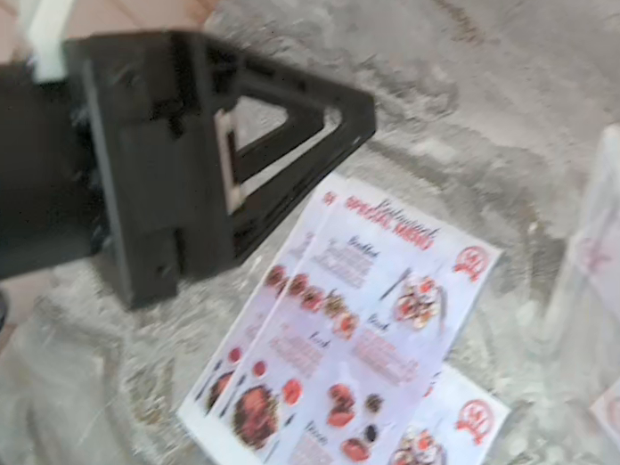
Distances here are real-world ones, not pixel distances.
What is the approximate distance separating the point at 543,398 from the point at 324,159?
21.7cm

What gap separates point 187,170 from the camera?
159mm

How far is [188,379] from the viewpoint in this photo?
493 mm

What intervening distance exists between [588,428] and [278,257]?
0.848 ft

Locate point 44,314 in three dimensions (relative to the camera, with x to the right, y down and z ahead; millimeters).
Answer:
(-244, 70, 618)

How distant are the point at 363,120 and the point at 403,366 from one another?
0.22m

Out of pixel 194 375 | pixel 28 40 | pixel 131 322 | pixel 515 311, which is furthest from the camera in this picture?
pixel 131 322

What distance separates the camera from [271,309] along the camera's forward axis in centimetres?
47.1

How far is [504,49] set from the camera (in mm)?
438

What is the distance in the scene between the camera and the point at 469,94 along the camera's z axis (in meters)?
0.44

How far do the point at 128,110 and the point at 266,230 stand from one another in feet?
0.20

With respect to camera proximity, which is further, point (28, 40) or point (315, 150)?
point (315, 150)

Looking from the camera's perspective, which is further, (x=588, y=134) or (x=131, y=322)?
(x=131, y=322)

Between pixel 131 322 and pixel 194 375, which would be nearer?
pixel 194 375

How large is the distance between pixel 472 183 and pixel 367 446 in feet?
0.59

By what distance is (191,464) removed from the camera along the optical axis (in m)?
0.46

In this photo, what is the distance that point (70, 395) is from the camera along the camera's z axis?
0.56 m

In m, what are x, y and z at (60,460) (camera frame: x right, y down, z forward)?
(-0.196, 0.170, 0.534)

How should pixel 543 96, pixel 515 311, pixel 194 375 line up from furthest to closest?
pixel 194 375
pixel 543 96
pixel 515 311

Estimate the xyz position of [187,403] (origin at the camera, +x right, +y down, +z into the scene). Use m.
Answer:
(-0.088, 0.119, 0.482)

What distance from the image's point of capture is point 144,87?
147 mm

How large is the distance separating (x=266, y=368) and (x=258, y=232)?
0.917 ft

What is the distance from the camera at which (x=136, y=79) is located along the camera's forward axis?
14.6 centimetres
